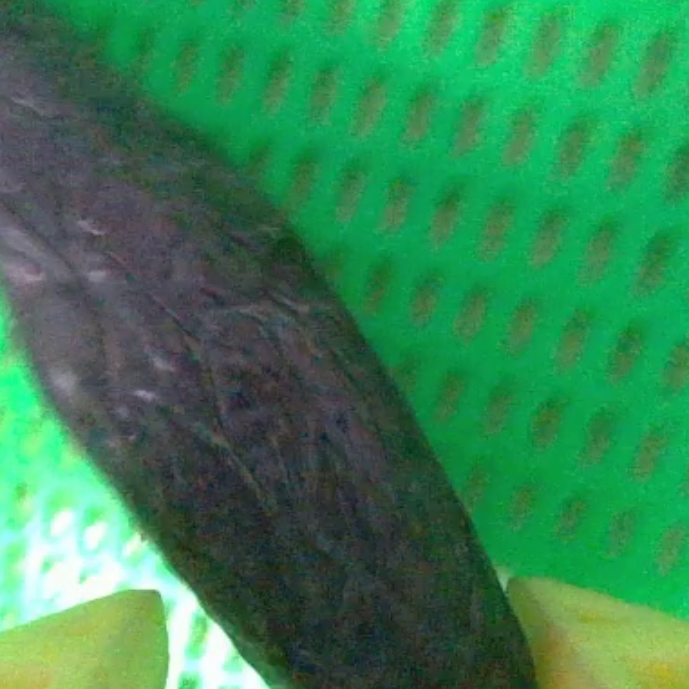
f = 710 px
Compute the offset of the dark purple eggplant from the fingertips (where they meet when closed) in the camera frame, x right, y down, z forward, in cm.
(-1.3, -3.3, -1.9)
